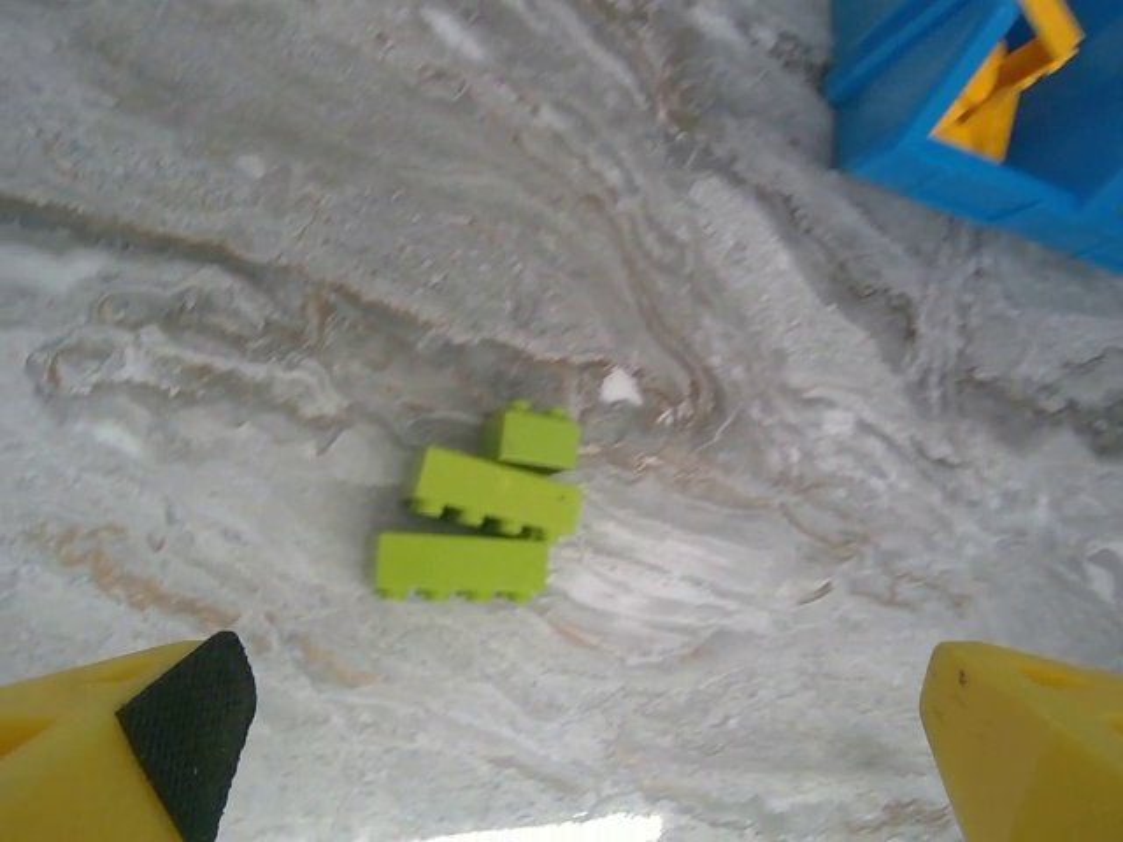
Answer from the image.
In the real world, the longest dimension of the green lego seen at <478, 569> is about 6 cm.
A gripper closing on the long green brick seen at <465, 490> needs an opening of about 2 cm.
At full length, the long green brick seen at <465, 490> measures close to 6 cm.
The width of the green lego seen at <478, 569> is 2 cm.
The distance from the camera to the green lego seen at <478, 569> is 25 cm.
